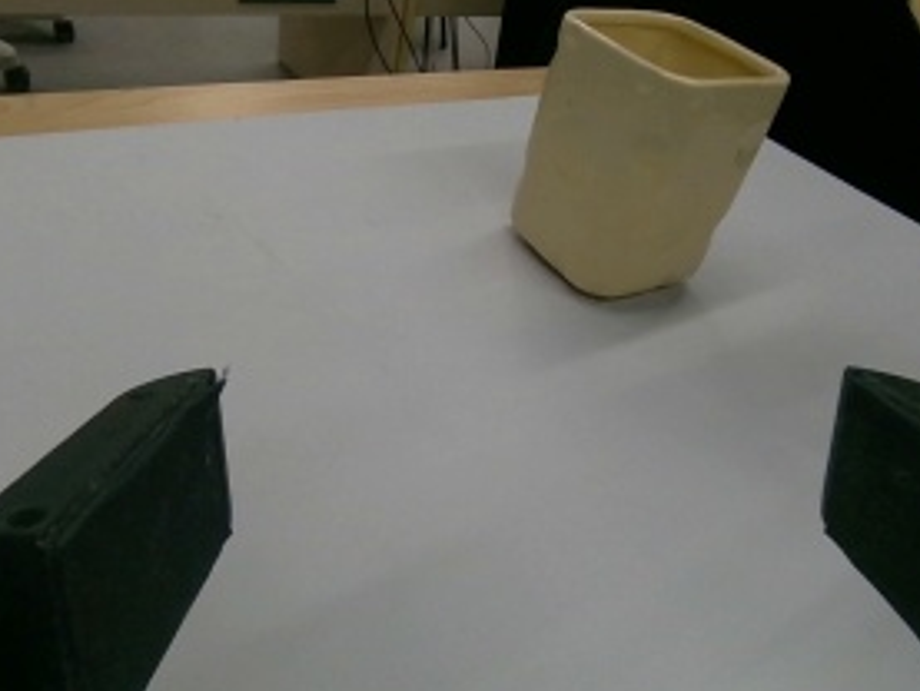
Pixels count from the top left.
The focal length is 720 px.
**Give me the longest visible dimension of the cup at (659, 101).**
Along its longest axis, the cup at (659, 101) measures 5.3 in.

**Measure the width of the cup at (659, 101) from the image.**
For the cup at (659, 101), the width is 3.7 in.

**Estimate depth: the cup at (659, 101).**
The cup at (659, 101) is at a depth of 10.7 in.

